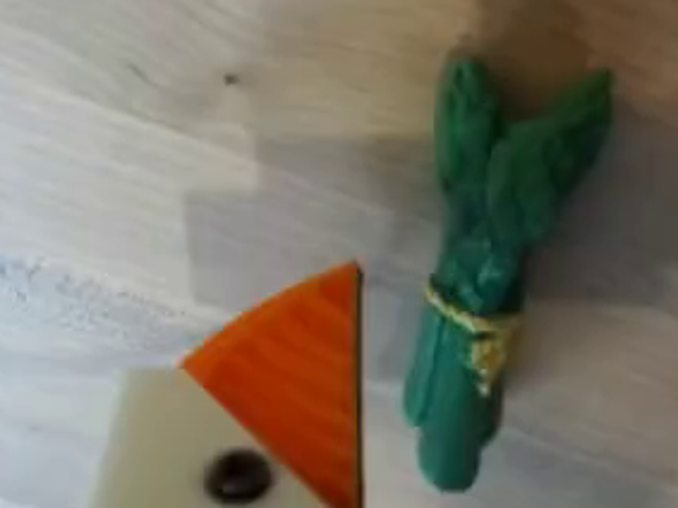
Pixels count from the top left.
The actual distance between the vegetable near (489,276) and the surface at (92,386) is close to 4.6 inches.
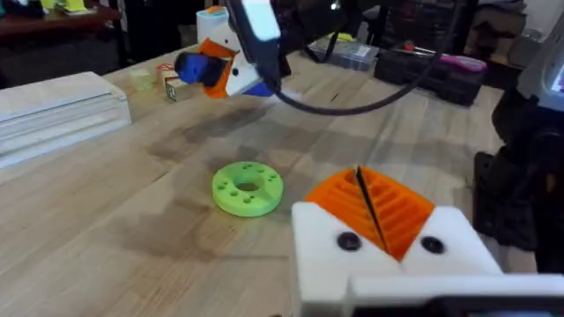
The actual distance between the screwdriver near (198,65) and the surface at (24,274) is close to 11.3 inches.
